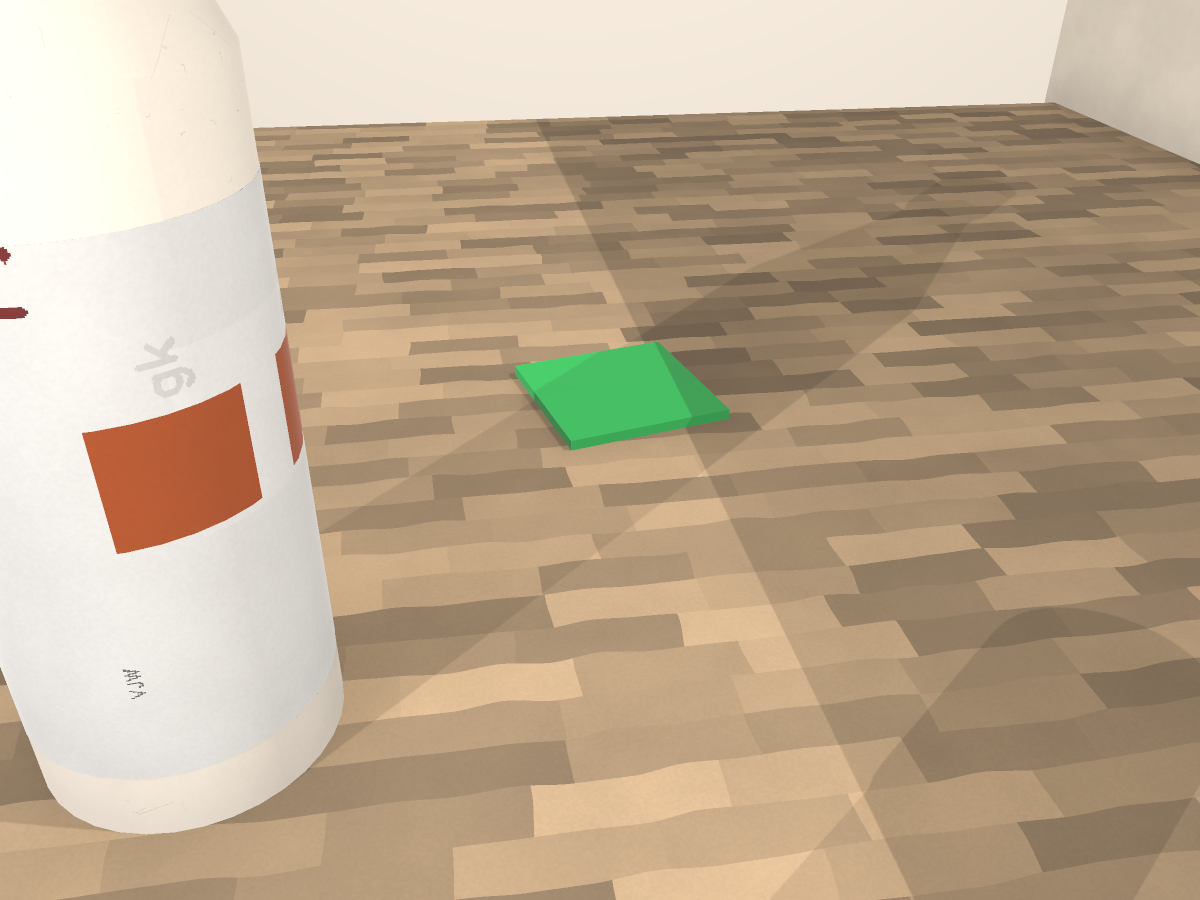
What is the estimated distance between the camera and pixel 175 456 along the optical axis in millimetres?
159

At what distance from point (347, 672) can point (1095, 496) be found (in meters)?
0.21

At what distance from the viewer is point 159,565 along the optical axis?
16.6 centimetres

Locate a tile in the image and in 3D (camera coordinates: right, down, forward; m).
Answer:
[618,395], at (0.006, -0.018, 0.339)

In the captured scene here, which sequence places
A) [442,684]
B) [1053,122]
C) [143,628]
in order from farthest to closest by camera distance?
[1053,122] → [442,684] → [143,628]

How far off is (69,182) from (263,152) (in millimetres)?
495

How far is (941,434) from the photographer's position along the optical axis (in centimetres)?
32.6

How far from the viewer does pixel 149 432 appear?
15.5cm

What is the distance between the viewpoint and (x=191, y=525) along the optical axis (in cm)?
16.6

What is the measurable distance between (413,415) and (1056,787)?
212 mm

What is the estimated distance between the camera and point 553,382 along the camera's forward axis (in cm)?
34.6

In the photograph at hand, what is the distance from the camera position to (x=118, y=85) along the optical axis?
0.438 ft

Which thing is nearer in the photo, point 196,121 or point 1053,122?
point 196,121

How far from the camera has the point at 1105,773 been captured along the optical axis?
0.21m

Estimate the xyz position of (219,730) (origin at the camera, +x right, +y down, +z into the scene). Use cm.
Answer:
(-6.9, 5.1, 18.7)

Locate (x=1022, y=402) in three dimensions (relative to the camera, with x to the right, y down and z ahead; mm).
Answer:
(141, -16, 345)

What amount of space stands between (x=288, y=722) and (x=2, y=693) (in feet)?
0.25

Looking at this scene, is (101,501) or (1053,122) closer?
(101,501)
